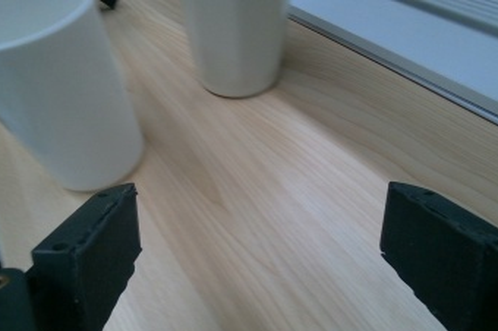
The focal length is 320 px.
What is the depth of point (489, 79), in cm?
22.1
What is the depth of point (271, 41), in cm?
22.2
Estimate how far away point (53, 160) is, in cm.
17.8
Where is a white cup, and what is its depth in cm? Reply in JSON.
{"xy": [24, 49], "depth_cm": 12.5}
